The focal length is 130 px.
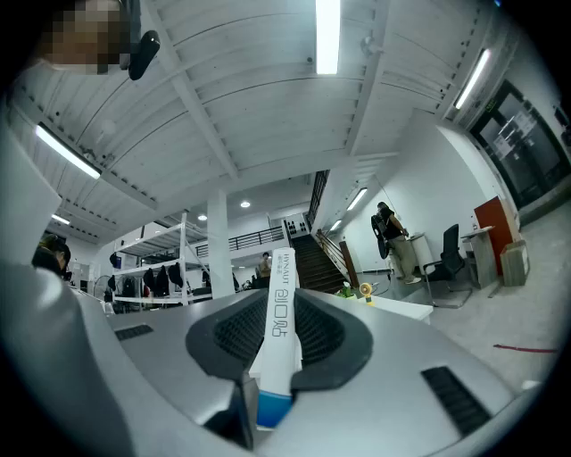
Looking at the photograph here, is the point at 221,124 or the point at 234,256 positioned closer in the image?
the point at 221,124

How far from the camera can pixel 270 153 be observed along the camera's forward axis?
2.002 m

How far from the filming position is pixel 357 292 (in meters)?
2.729

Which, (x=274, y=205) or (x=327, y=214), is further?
(x=274, y=205)

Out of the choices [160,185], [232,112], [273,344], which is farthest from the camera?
[160,185]

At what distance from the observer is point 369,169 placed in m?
2.818

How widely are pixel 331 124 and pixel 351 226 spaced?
13.486 ft

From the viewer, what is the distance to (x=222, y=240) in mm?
1844

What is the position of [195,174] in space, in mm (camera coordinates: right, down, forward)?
(-1482, -859, 1960)

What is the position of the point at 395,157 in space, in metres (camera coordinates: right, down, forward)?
(2.363, -1.442, 2.202)

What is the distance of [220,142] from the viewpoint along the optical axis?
155.2 cm

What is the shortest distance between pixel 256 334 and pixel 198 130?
2.078m

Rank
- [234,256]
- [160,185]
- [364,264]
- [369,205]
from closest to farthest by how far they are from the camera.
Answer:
1. [160,185]
2. [369,205]
3. [364,264]
4. [234,256]

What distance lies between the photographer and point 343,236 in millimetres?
5519

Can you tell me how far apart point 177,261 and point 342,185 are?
3470 millimetres

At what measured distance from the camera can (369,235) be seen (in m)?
3.867

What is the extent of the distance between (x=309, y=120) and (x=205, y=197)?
79.42 inches

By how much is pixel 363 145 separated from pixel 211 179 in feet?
9.451

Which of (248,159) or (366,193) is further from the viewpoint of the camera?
(366,193)

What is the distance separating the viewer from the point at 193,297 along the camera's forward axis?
123.4 cm

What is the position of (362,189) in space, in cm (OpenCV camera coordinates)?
(192.1, -87.9, 297.8)

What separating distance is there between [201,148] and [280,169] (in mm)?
1251

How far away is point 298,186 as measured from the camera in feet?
24.475
